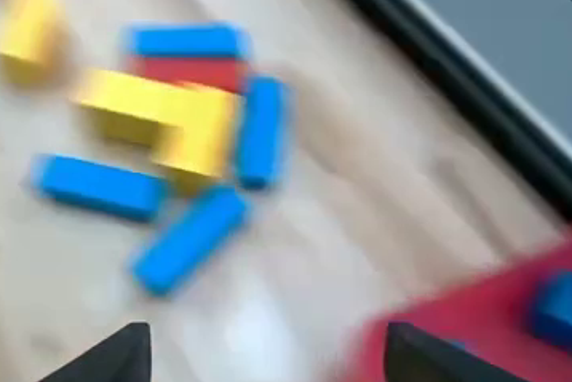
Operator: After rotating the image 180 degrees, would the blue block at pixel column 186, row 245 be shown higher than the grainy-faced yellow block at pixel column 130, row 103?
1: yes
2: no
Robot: 1
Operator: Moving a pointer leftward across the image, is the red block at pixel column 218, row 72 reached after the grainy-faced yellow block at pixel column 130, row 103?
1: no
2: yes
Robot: 1
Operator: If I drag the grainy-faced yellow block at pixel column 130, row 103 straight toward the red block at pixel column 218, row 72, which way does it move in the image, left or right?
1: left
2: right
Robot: 2
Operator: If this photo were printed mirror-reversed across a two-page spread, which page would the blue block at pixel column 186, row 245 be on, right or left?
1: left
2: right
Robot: 2
